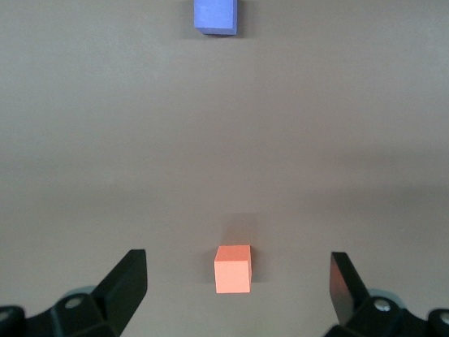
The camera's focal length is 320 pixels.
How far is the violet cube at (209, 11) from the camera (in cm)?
48.7
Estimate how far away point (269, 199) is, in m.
0.590
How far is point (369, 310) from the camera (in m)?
0.103
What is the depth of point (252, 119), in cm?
56.5
